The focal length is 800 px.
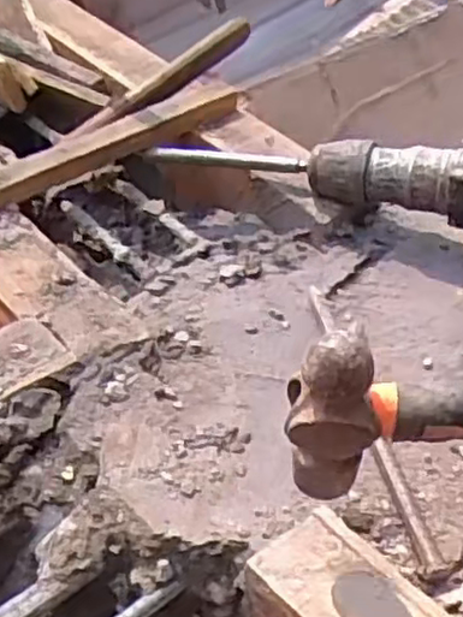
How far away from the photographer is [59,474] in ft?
1.816

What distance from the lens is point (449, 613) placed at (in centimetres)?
47.1

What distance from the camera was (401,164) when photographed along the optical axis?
0.691 metres

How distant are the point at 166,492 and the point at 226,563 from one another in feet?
0.204

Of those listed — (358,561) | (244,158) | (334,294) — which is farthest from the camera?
(244,158)

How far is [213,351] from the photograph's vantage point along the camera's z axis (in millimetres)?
628

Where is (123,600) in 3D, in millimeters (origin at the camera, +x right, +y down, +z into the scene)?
(-75, 203, 546)

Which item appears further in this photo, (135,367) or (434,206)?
(434,206)

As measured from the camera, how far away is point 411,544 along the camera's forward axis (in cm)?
51.7

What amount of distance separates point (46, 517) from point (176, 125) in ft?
1.363

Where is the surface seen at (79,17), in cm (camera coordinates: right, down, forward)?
(-17.8, -34.2, 99.0)

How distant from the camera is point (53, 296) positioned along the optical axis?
0.653 m

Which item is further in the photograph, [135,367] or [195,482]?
[135,367]

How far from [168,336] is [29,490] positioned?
0.524 feet

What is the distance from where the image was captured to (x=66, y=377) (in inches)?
23.24

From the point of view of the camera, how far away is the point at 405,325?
66.5 centimetres

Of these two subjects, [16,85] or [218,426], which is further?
[16,85]

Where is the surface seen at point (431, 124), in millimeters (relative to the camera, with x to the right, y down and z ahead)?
(293, -268, 1194)

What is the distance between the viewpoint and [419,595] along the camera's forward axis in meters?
0.478

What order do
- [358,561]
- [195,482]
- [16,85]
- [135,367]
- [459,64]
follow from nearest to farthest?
1. [358,561]
2. [195,482]
3. [135,367]
4. [16,85]
5. [459,64]

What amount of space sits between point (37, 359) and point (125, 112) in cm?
33.3

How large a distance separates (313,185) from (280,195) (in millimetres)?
42

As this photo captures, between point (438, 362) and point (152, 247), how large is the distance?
313 millimetres
